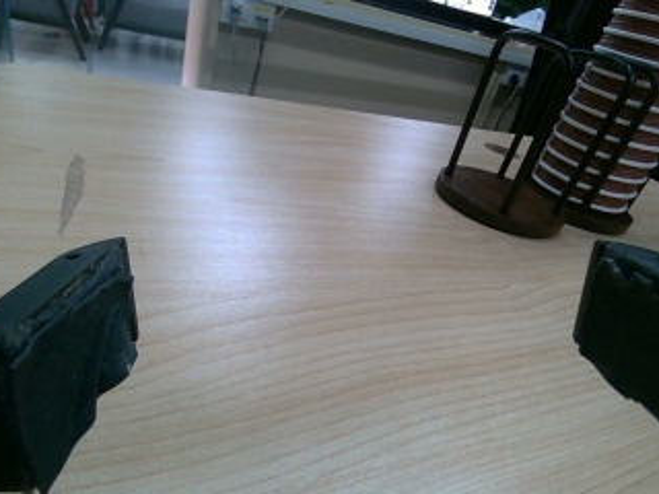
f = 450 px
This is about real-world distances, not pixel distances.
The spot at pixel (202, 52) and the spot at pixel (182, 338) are 155.1 centimetres apart.
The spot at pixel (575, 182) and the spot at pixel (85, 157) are 36.1 centimetres apart.
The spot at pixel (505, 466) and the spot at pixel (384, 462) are 4.6 centimetres apart.
